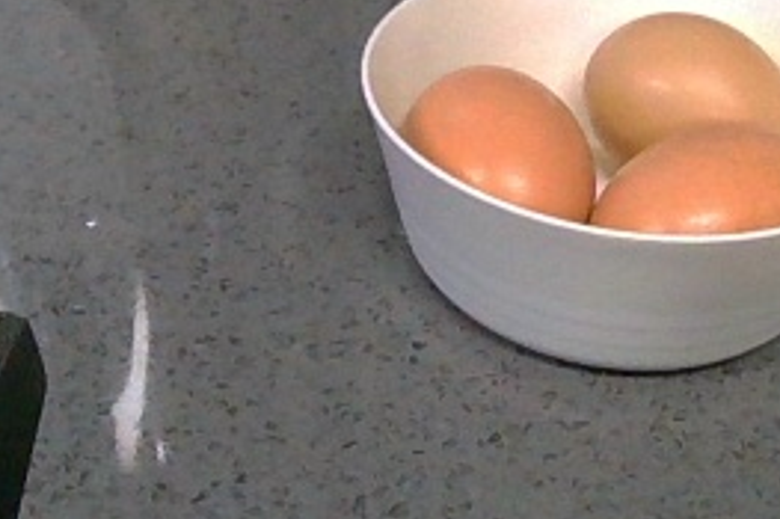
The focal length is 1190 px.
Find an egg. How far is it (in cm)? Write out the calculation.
Position in the image: (496, 129)
Endpoints: (424, 93), (594, 177)
Size in pixels = sqrt((594 - 424)^2 + (177 - 93)^2) = 190 px
Physical size ≈ 4.2 cm
Depth = focal length * physical size / size in pixels = 1190 * 4.2 / 190 = 26.3 cm
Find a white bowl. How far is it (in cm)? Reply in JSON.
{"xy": [588, 295], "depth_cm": 22.3}
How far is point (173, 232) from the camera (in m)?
0.28
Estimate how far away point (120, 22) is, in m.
0.38
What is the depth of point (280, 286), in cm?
26.8
